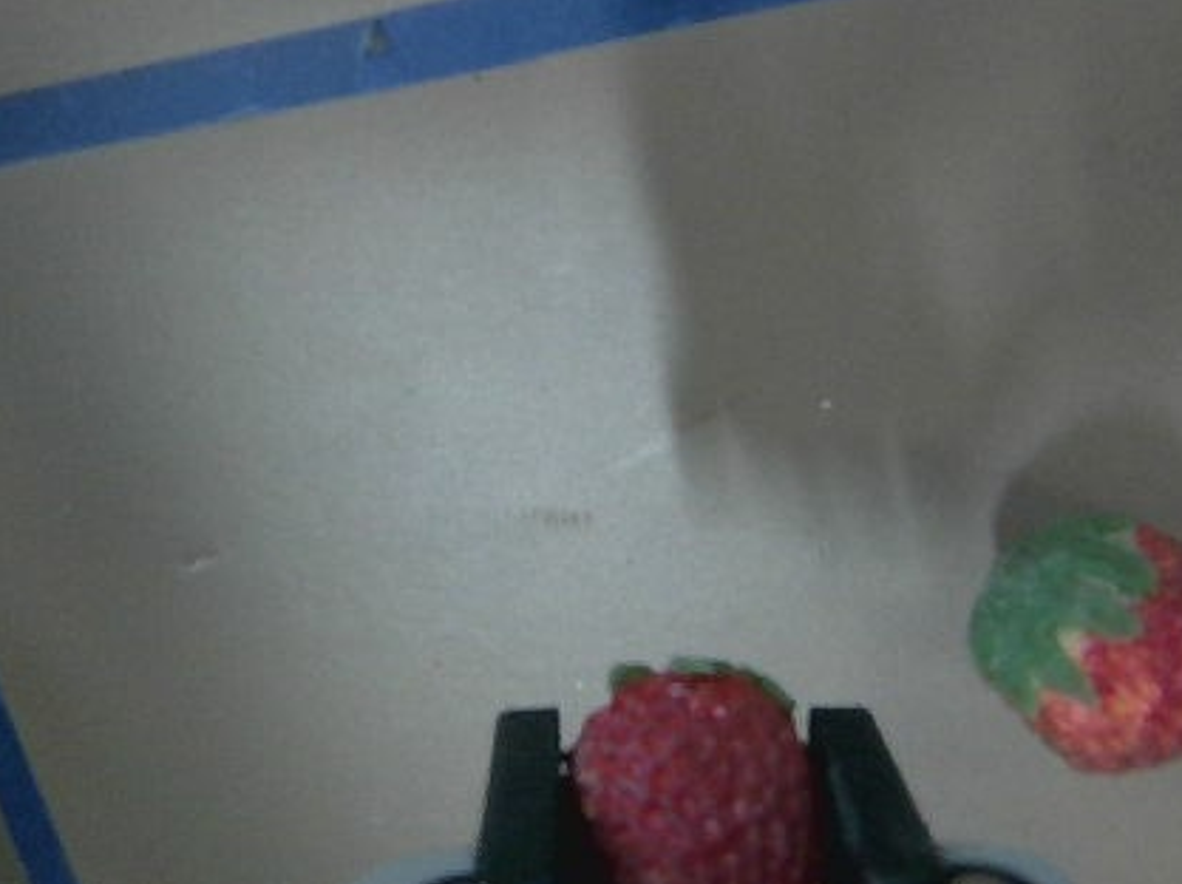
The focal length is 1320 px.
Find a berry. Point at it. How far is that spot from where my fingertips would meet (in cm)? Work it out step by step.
Where the fingertips would meet: at (685, 792), depth: about 16.0 cm
Berry: at (698, 803), depth: about 13.3 cm
Forward = object depth - fingertip depth = 13.3 - 16.0 = -2.7 cm
Right of the fingertips: about -0.1 cm
Down from the fingertips: about -0.9 cm
Straight-line distance = sqrt(forward^2 + right^2 + down^2) = sqrt((-2.7)^2 + (-0.1)^2 + (-0.9)^2) = 2.8 cm
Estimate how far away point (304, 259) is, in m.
0.187
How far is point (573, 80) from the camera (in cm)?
17.2
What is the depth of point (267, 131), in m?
0.182
